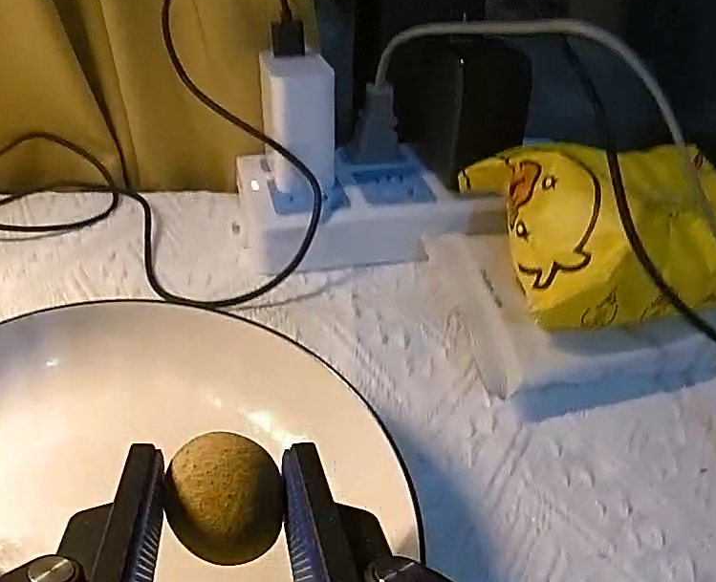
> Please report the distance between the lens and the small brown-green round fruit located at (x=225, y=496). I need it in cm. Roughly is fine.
11cm
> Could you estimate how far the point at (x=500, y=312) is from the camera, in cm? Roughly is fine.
22cm
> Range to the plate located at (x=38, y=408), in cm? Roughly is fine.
18cm
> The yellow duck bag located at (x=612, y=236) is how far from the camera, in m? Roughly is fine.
0.19m
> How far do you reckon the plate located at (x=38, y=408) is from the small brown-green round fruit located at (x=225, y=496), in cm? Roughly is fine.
11cm
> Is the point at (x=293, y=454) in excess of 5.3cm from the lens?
Yes
